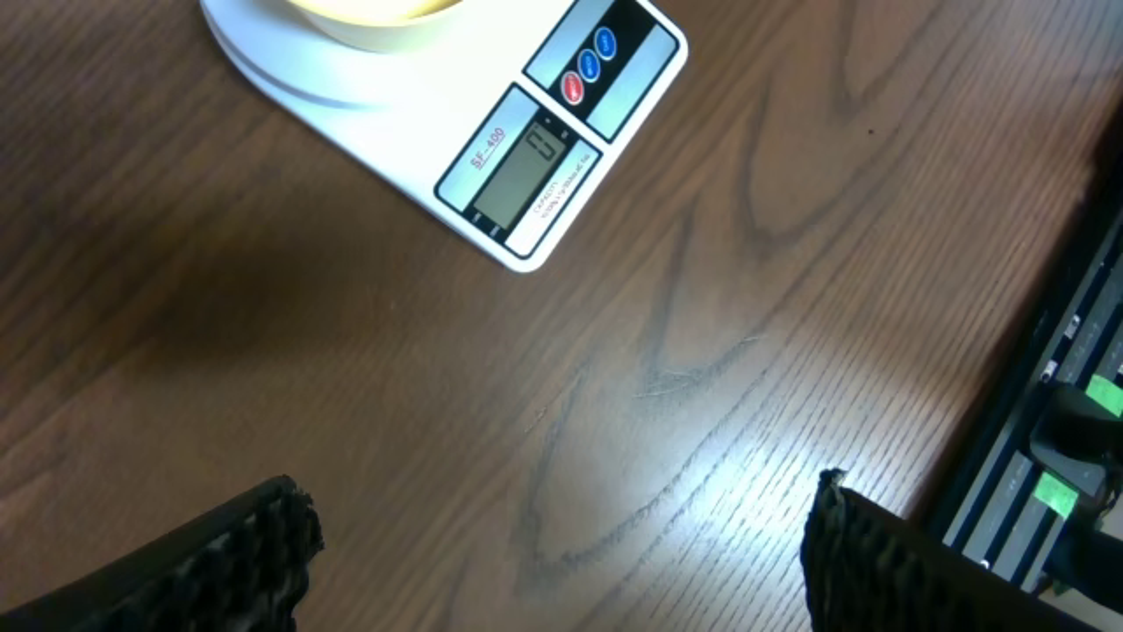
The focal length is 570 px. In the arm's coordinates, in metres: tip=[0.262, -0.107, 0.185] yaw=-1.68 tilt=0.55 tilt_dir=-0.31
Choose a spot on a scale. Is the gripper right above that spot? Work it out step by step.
Scale: pixel (493, 116)
Where the gripper would land: (516, 413)
Offset right in the image ≈ -0.015 m
Offset up in the image ≈ 0.142 m
Image right, in the arm's axes = (cos(yaw), sin(yaw)) = (cos(-1.68), sin(-1.68)) = (-0.109, -0.994)
Image up, in the arm's axes = (-sin(yaw), cos(yaw)) = (0.994, -0.109)
Move = offset right · image right + offset up · image up = -0.015 · (-0.109, -0.994) + 0.142 · (0.994, -0.109) = (0.143, -0.001) m
New position = tip + move = (0.262, -0.107) + (0.143, -0.001) = (0.405, -0.108) m
Length of the move = √(0.143² + (-0.001)²) = 0.143 m
Lined up (within 0.02 m)? 0.143 ≥ 0.02, so no
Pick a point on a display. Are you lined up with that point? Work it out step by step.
Display: pixel (536, 155)
Where the gripper would land: (516, 413)
Offset right in the image ≈ 0.006 m
Offset up in the image ≈ 0.126 m
Image right, in the arm's axes = (cos(yaw), sin(yaw)) = (cos(-1.68), sin(-1.68)) = (-0.109, -0.994)
Image up, in the arm's axes = (-sin(yaw), cos(yaw)) = (0.994, -0.109)
Move = offset right · image right + offset up · image up = 0.006 · (-0.109, -0.994) + 0.126 · (0.994, -0.109) = (0.125, -0.020) m
New position = tip + move = (0.262, -0.107) + (0.125, -0.020) = (0.387, -0.127) m
Length of the move = √(0.125² + (-0.020)²) = 0.127 m
Lined up (within 0.02 m)? 0.127 ≥ 0.02, so no
